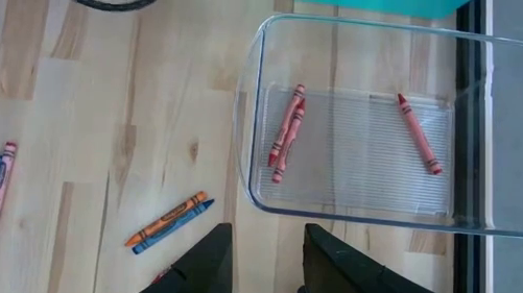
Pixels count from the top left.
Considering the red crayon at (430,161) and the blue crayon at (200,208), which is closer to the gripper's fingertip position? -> The blue crayon
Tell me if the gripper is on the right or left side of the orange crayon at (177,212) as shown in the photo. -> Right
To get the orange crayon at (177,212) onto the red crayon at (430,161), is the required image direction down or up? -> Up
